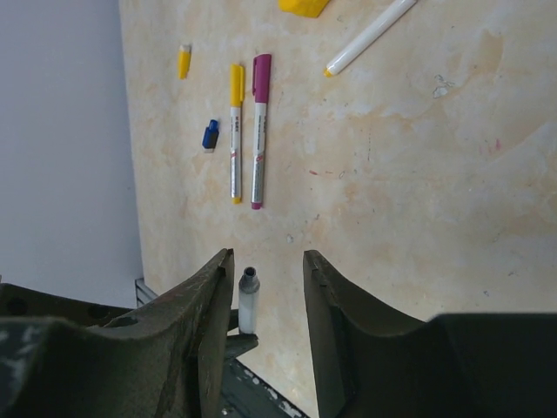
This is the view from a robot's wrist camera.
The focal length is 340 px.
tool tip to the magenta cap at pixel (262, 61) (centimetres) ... 21
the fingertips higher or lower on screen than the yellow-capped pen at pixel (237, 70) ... lower
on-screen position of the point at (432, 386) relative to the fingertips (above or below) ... below
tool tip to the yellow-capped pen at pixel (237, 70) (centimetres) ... 25
